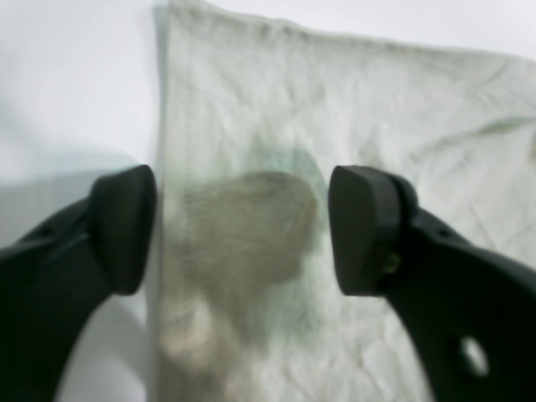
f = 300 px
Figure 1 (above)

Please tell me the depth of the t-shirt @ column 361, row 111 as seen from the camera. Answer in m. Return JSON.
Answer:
{"estimate_m": 0.139}
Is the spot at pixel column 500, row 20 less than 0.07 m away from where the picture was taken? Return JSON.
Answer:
{"estimate": false}
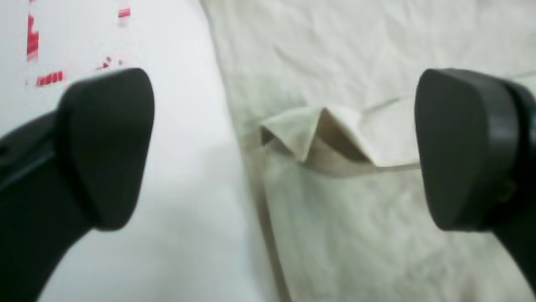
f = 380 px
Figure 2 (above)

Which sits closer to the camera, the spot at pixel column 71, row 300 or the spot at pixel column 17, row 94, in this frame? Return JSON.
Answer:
{"estimate": "spot at pixel column 71, row 300"}
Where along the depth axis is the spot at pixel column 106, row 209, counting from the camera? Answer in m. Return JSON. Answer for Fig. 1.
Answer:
{"estimate_m": 0.077}
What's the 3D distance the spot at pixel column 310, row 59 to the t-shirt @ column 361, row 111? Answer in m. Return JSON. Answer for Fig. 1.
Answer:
{"estimate_m": 0.032}
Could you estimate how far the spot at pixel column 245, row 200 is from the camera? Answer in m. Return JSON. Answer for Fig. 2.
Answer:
{"estimate_m": 0.204}
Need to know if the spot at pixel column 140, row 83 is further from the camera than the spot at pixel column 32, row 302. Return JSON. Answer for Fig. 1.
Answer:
{"estimate": true}
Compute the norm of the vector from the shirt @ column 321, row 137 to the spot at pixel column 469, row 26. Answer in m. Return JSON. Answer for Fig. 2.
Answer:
{"estimate_m": 0.100}
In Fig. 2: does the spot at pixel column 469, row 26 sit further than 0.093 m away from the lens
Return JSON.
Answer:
{"estimate": true}
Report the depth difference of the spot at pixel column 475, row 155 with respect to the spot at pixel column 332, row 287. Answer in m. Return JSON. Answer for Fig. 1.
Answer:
{"estimate_m": 0.026}
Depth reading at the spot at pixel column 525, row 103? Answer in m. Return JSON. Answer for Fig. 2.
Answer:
{"estimate_m": 0.067}
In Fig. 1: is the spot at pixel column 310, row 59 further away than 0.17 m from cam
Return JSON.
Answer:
{"estimate": false}
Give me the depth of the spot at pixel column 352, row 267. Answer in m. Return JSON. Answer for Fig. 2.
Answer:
{"estimate_m": 0.180}
